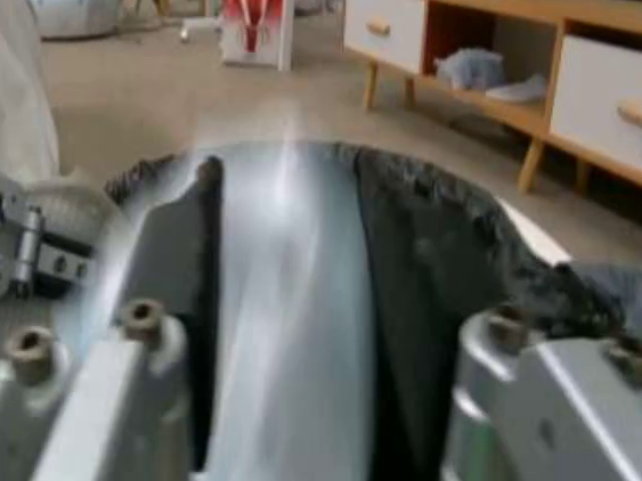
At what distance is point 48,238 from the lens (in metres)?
0.224

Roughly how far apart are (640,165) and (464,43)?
0.701m

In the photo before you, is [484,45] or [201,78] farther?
[201,78]

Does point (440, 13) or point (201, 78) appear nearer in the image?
point (440, 13)

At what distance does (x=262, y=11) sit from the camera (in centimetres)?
243.0

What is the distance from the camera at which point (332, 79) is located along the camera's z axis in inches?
95.92

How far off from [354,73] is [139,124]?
1082 mm

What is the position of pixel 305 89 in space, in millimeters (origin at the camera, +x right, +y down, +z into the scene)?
(-70, -467, 2277)

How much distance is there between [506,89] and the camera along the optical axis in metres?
1.614

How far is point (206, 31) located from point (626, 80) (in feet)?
7.741

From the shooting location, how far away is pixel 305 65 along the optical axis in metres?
2.609

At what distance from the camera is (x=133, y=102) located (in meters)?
2.015

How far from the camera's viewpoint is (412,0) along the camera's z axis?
1771mm

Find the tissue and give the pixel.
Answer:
(286,311)

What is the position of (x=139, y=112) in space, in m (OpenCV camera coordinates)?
(-0.649, -0.345, 1.917)

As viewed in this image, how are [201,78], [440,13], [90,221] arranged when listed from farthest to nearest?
1. [201,78]
2. [440,13]
3. [90,221]

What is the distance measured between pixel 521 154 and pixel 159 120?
116.8 cm

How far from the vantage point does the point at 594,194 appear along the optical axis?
1.555m
